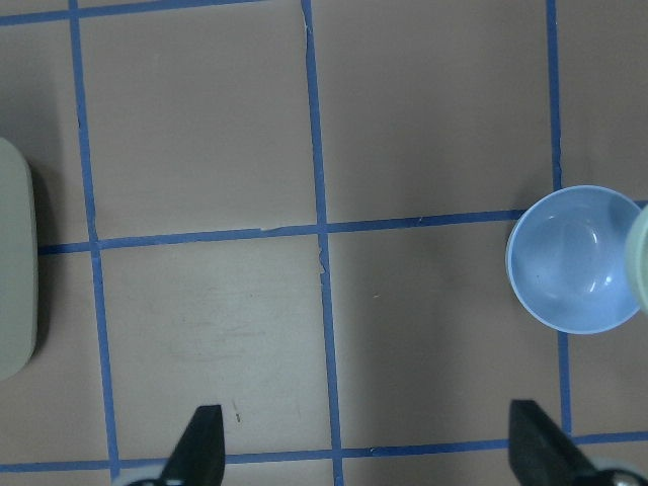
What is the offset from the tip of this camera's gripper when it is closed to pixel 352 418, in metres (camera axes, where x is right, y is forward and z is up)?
(0.015, 0.333, -0.125)

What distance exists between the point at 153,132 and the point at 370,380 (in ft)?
1.121

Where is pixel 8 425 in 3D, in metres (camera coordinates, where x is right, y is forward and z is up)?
(-0.345, 0.507, -0.197)

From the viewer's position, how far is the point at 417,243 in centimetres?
48.2

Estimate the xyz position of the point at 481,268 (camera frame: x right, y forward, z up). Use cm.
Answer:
(15.9, 48.2, -2.4)

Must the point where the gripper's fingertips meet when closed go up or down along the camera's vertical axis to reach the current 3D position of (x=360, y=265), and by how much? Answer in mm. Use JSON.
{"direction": "up", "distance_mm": 36}

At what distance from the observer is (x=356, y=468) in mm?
496

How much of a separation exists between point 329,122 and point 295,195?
0.083 m

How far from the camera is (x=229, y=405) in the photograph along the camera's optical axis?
1.632 feet

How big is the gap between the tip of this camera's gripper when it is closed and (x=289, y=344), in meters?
0.339

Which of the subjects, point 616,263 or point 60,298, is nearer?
point 616,263

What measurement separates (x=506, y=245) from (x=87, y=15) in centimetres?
49.0

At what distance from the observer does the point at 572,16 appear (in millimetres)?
464

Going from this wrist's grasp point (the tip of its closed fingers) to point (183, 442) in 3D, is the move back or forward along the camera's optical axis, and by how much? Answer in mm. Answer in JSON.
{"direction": "back", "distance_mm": 38}

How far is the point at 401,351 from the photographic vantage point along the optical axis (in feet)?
1.602

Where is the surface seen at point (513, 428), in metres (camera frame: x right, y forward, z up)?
(0.056, 0.141, -0.055)

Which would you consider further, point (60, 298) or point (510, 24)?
point (60, 298)

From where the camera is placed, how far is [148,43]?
1.573 feet

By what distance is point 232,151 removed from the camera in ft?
1.584

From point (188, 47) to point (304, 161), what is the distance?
0.165 meters

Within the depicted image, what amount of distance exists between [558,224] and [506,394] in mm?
182

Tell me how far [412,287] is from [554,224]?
0.499 feet

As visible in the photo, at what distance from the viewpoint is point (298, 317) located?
0.490m

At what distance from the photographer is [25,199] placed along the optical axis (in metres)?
0.471
